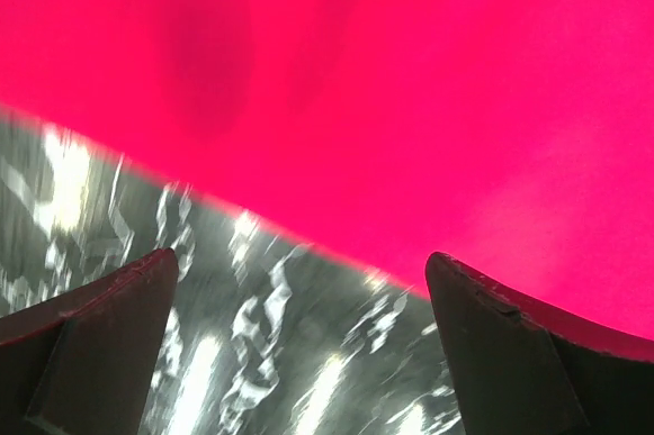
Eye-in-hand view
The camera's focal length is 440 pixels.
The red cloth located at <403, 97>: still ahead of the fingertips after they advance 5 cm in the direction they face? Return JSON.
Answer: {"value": true}
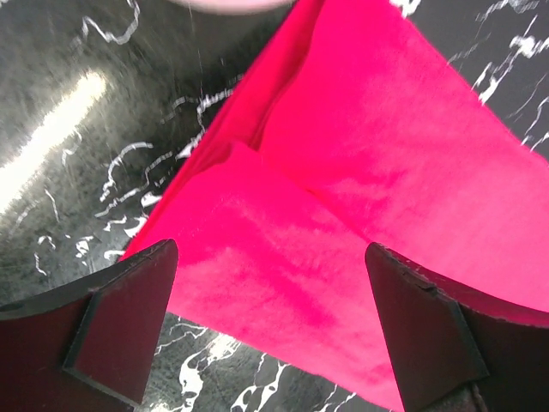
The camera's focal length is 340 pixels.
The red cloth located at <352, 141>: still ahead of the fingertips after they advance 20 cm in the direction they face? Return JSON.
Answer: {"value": false}
